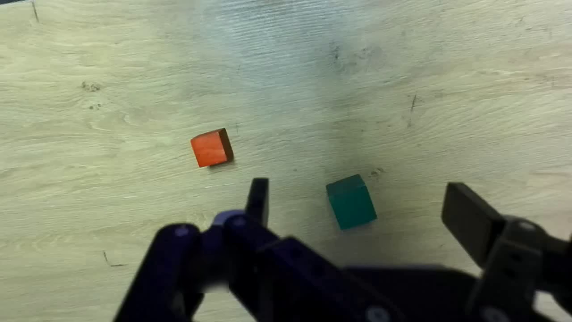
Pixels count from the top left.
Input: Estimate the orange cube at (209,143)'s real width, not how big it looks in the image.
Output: 4.6 centimetres
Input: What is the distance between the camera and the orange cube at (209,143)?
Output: 41.7 centimetres
